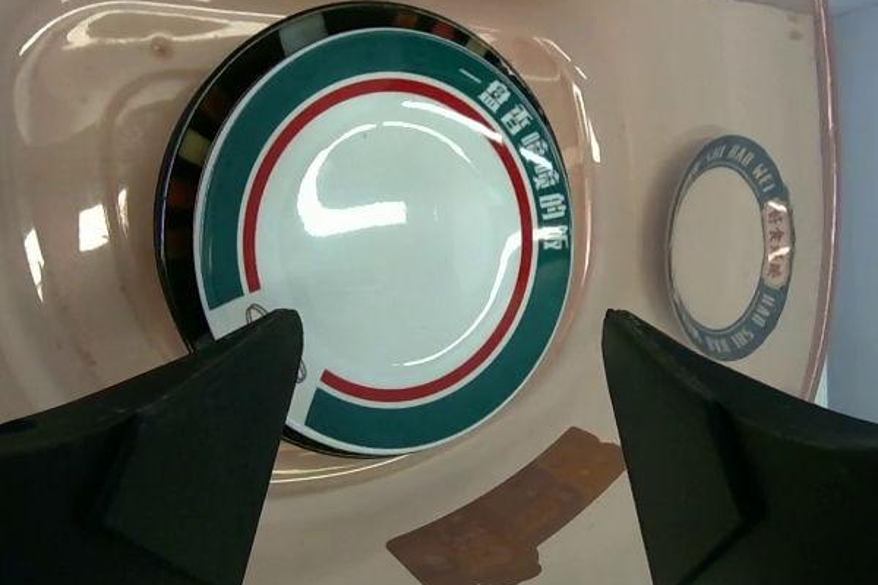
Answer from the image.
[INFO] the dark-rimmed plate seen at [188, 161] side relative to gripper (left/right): Left.
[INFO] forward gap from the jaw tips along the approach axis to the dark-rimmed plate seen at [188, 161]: 3.4 in.
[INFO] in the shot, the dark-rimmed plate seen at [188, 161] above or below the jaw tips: Above.
